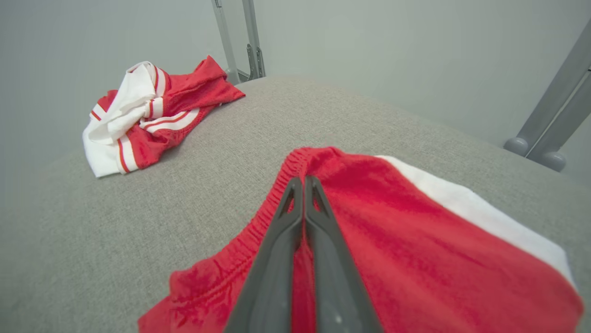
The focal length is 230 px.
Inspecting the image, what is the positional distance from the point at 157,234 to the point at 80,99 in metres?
0.65

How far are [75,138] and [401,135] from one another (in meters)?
0.81

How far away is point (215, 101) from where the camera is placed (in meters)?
0.32

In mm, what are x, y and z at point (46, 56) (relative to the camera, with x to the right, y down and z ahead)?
(-581, -255, 498)

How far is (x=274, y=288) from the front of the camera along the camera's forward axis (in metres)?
0.06

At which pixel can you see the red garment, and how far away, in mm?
(397, 241), 139 mm

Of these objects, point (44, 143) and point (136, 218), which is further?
point (44, 143)

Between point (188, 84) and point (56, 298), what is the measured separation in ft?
0.81

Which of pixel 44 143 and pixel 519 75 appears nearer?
pixel 519 75

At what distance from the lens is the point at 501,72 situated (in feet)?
1.39

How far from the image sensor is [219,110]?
0.33m

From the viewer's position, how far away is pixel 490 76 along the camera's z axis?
1.440 ft

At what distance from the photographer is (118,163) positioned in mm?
235

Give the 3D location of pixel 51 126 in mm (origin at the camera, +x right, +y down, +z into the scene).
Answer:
(-629, -103, 562)

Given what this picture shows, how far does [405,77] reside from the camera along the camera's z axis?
573 mm

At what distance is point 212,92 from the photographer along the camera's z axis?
0.32 meters

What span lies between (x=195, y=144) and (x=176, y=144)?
21 millimetres
